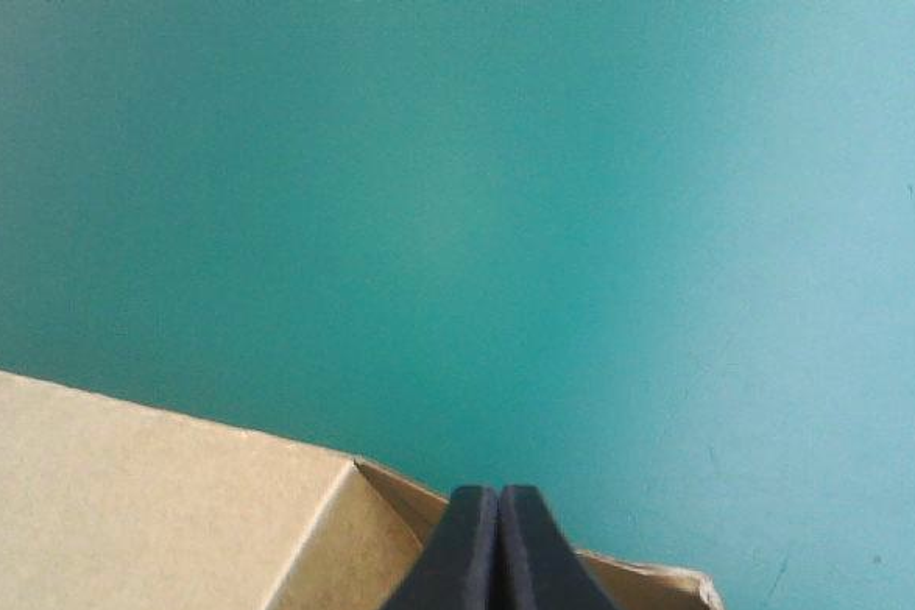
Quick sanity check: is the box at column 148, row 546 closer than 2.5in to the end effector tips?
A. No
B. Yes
A
